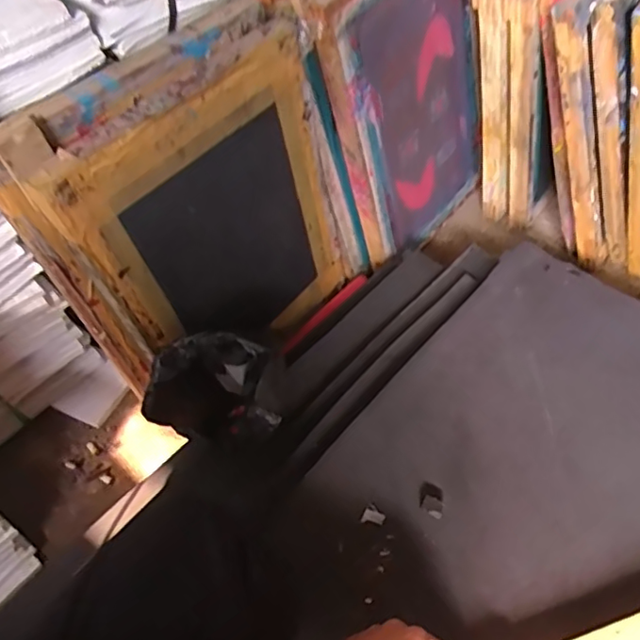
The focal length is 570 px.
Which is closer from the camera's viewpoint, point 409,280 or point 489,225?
point 409,280

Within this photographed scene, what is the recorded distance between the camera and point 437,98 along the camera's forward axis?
3.095 ft

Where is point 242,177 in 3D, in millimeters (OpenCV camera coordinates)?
(-93, -175, 735)

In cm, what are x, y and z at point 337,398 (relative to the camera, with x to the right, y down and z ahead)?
(2.6, 10.6, 76.4)

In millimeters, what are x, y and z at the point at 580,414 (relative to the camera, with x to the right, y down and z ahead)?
(340, 123, 706)

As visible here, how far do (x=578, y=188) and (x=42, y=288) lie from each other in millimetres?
812

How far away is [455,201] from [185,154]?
1.964 feet

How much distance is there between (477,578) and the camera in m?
0.602

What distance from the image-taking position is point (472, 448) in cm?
69.0

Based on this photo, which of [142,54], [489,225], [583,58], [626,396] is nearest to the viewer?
[142,54]

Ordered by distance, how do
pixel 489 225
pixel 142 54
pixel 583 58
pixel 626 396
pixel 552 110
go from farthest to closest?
pixel 489 225, pixel 552 110, pixel 583 58, pixel 626 396, pixel 142 54

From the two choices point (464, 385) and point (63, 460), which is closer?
point (464, 385)

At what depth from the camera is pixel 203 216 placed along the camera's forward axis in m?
0.719

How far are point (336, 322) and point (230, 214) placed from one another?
22.6cm

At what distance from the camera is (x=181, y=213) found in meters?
0.691

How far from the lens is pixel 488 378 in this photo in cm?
74.3

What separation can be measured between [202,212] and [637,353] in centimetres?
60.5

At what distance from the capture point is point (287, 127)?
758 millimetres

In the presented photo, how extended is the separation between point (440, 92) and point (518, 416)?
1.806 ft

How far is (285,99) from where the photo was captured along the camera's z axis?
28.93 inches

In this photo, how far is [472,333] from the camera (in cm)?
77.9

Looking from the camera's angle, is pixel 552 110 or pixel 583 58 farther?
pixel 552 110

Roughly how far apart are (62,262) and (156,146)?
0.165m
